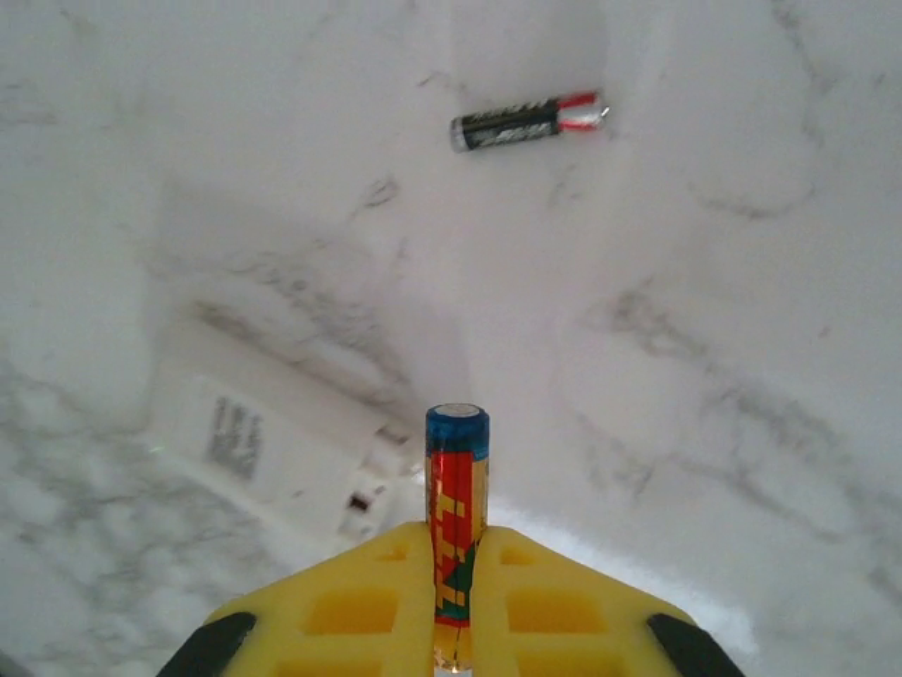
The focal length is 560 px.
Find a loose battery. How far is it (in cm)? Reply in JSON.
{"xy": [529, 123], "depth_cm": 15.1}
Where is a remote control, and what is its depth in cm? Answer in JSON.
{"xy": [268, 444], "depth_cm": 18.5}
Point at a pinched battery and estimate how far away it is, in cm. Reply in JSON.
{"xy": [457, 522], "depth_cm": 8.4}
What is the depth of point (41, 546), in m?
0.261
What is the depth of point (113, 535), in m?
0.243
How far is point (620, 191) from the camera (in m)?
0.154
